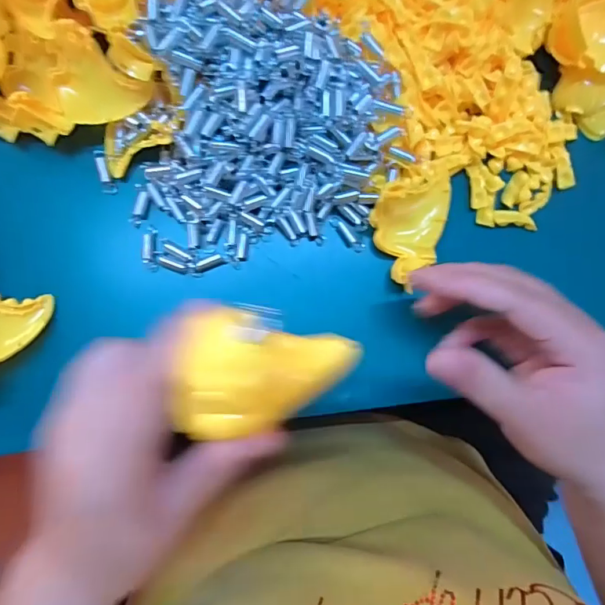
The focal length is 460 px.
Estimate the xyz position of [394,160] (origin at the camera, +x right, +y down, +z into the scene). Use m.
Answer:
(0.059, -0.090, 0.290)

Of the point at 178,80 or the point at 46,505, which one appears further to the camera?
the point at 178,80

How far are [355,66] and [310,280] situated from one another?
13.0cm

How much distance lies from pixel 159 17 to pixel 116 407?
0.206 meters

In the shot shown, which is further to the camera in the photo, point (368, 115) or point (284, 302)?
point (284, 302)

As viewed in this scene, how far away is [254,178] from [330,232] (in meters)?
0.061

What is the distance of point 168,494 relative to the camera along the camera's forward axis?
7.55 inches

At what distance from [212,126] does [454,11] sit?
0.158m

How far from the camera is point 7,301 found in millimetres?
276

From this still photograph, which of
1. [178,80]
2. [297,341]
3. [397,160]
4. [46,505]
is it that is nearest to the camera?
[297,341]

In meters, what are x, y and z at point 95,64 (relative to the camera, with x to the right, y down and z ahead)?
(-0.123, -0.142, 0.271)

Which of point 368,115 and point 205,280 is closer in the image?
point 368,115

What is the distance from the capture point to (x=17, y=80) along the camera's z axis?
285mm

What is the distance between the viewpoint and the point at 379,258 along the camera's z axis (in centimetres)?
29.9

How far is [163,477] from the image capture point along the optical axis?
7.52 inches

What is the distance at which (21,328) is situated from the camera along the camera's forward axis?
275mm

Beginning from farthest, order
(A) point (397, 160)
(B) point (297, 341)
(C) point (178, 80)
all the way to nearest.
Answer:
(A) point (397, 160)
(C) point (178, 80)
(B) point (297, 341)

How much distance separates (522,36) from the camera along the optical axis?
0.952 feet

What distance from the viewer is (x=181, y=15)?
0.807 feet

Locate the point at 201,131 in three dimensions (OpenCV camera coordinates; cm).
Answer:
(-5.8, -9.9, 26.4)

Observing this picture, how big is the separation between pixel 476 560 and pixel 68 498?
0.203m

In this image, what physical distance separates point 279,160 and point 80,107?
5.06 inches

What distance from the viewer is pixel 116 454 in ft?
0.634
